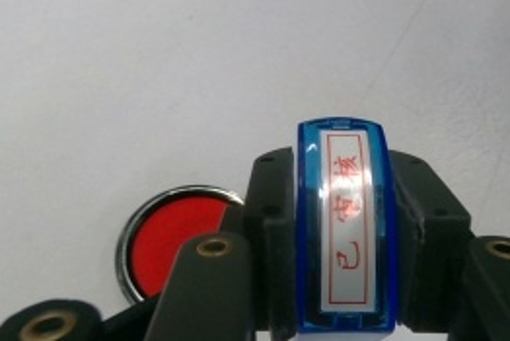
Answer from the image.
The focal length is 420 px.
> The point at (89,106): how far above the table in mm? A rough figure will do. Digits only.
0
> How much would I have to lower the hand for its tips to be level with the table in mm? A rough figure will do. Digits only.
98
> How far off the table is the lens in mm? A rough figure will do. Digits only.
190
